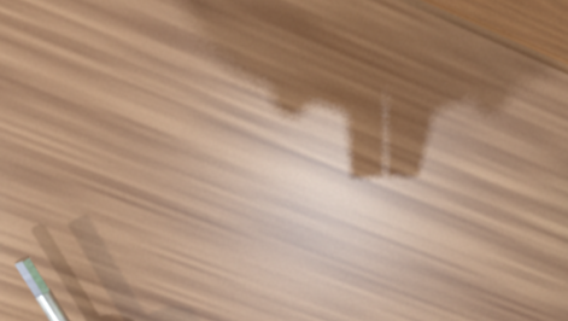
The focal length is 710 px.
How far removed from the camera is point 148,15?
17.2 cm

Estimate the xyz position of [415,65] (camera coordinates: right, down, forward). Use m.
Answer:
(0.032, -0.023, 0.169)

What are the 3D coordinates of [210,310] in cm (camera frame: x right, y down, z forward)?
(-2.0, 4.1, 19.6)

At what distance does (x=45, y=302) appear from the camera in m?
0.184

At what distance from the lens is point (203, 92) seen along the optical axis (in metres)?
0.176

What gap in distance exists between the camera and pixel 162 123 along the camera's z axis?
0.180 meters

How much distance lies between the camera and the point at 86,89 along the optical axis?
0.179 meters

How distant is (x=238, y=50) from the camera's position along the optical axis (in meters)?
0.172

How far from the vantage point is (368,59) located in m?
0.170

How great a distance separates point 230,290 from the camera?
7.60 inches

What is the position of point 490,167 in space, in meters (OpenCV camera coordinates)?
(0.052, 0.002, 0.175)

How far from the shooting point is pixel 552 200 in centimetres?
17.6

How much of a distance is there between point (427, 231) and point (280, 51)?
60 millimetres

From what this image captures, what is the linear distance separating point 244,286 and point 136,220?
0.033 metres
